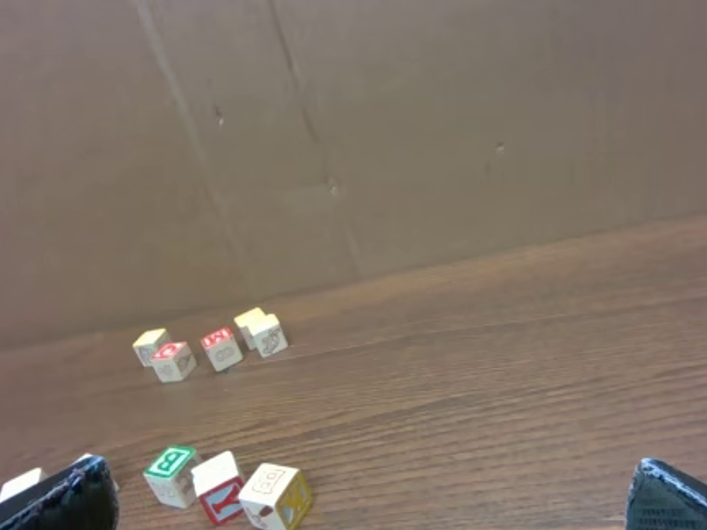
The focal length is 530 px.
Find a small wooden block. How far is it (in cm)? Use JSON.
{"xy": [215, 475], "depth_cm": 35.7}
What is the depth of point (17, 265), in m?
0.750
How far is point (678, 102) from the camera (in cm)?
51.1
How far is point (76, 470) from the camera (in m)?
0.085
